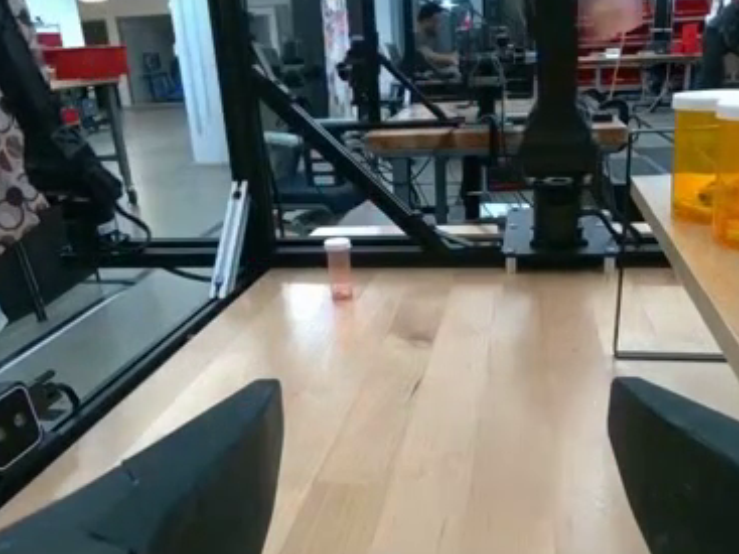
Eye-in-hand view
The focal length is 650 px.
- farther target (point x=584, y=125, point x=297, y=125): Point x=297, y=125.
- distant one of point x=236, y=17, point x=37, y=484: Point x=236, y=17.
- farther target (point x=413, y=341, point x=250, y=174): Point x=250, y=174.
